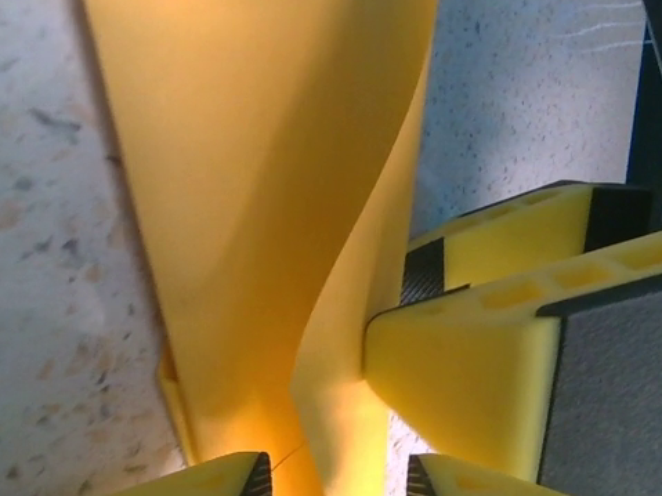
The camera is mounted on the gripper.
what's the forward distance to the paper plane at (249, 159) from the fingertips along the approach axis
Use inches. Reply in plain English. The forward distance from the fingertips along the gripper's pointing direction to the paper plane at (249, 159) is 1.2 in.
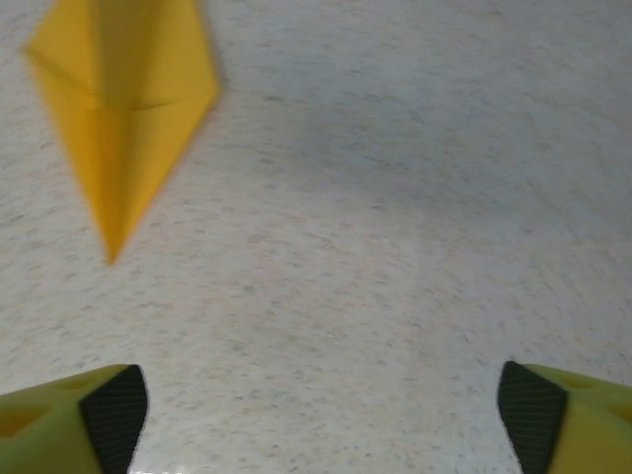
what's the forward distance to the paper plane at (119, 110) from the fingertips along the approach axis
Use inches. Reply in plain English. The forward distance from the fingertips along the gripper's pointing direction to the paper plane at (119, 110) is 7.4 in.
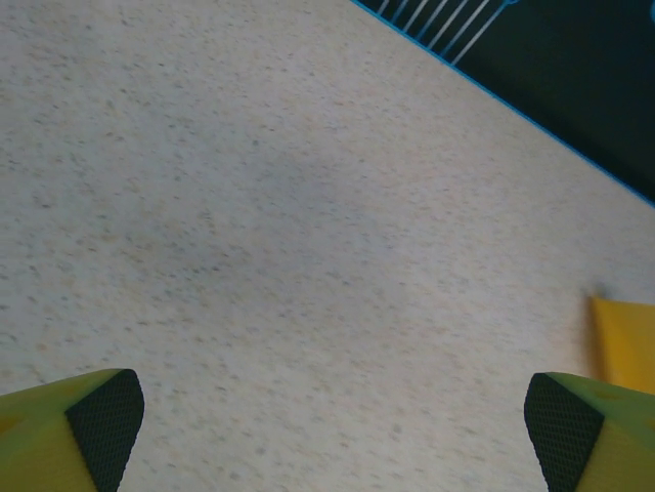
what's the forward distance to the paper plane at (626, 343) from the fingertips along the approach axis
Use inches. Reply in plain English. The forward distance from the fingertips along the gripper's pointing direction to the paper plane at (626, 343) is 8.9 in.
